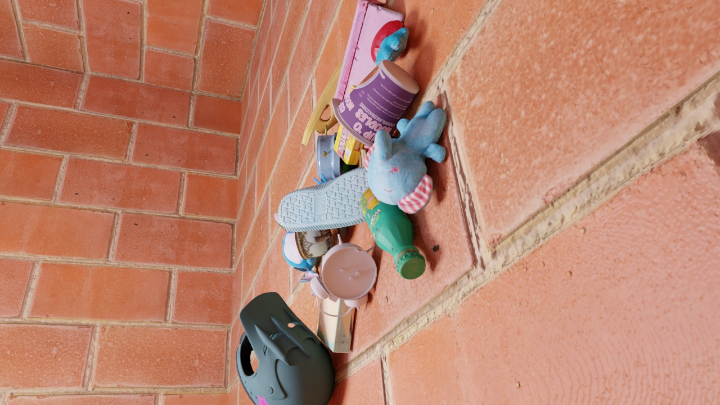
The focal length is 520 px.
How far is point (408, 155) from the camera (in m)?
0.77
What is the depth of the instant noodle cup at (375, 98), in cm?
92.4
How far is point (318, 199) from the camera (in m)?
1.01
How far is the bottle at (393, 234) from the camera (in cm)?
86.3
